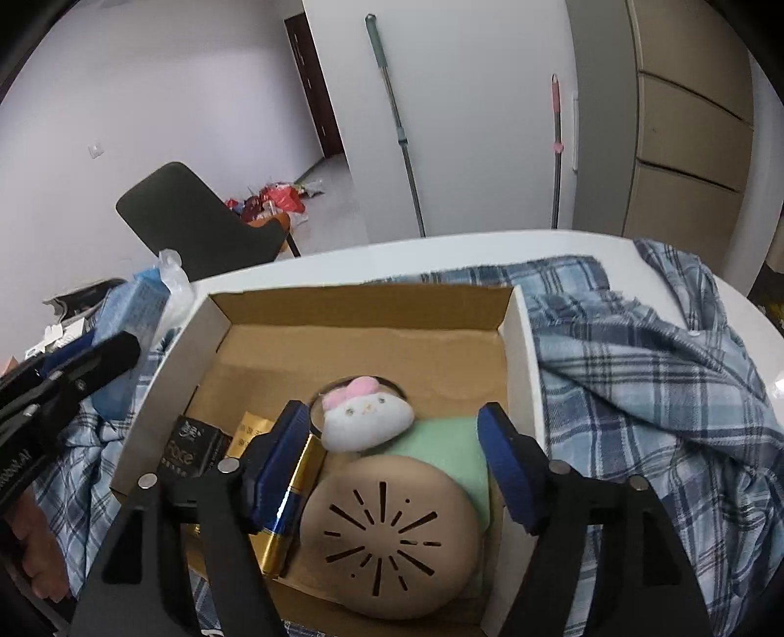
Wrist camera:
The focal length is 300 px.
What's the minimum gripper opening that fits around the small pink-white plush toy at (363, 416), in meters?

about 0.042 meters

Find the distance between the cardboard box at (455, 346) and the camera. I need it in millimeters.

about 190 millimeters

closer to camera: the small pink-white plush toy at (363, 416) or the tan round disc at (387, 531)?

the tan round disc

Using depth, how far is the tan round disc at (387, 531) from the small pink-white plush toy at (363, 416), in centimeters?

about 5.5 centimeters

